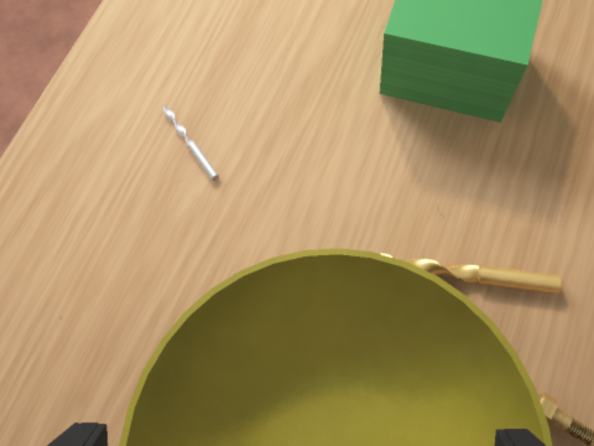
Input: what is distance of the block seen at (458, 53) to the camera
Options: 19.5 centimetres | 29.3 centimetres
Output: 29.3 centimetres
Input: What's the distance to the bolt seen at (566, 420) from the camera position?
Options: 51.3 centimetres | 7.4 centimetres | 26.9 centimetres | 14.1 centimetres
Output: 26.9 centimetres
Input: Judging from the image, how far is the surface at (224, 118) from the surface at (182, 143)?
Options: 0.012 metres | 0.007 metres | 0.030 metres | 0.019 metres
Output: 0.030 metres
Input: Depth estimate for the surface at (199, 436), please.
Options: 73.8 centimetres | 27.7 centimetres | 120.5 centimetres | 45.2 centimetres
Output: 27.7 centimetres
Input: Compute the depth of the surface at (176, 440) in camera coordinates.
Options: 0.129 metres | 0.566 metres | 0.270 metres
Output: 0.270 metres
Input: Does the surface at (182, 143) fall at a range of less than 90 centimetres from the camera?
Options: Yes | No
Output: Yes
